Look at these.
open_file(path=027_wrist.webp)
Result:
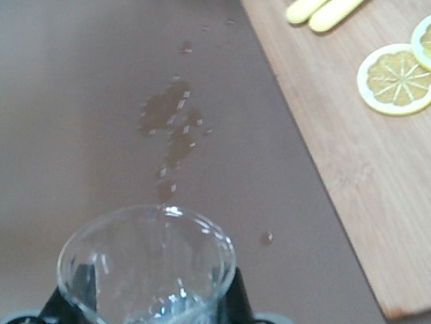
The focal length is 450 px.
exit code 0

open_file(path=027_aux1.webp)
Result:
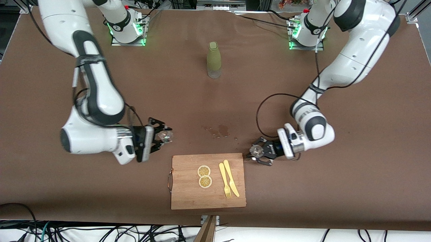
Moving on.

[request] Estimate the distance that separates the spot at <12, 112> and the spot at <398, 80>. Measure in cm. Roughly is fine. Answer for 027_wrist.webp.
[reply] ~45 cm
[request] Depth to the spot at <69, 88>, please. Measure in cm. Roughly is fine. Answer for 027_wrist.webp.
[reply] ~52 cm
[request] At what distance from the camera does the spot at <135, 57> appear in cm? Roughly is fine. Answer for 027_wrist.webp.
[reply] ~49 cm
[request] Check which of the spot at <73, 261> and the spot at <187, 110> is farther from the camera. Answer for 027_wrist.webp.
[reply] the spot at <187, 110>
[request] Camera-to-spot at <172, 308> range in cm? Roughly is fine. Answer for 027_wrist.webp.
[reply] ~16 cm
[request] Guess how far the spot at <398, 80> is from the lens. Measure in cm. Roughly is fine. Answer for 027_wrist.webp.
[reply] ~33 cm
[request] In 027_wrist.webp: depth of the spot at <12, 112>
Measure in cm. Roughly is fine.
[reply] ~55 cm
